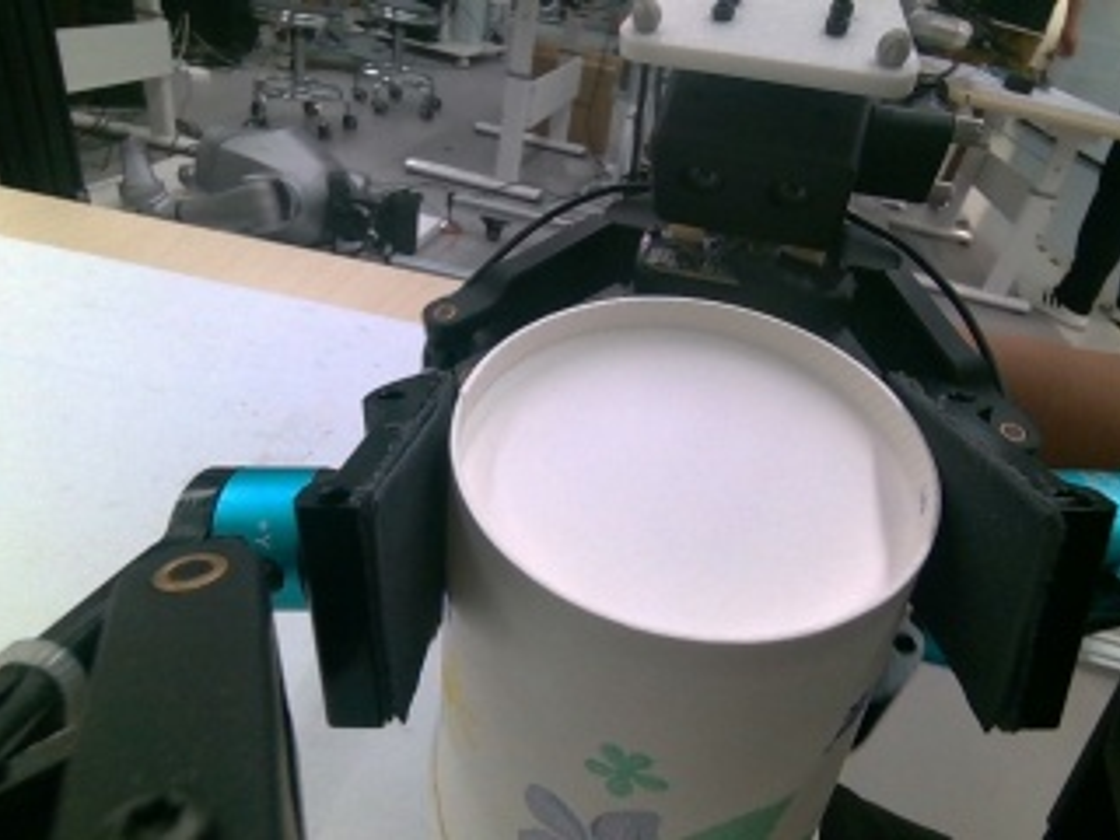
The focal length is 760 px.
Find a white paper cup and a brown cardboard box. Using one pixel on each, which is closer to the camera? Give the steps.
White paper cup: pixel (698, 481), depth: about 8.7 cm
Brown cardboard box: pixel (600, 64), depth: about 315.4 cm
Comparison: 8.7 < 315.4
Answer: white paper cup
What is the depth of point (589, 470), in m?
0.086
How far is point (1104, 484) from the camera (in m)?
0.082
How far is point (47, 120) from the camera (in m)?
1.122
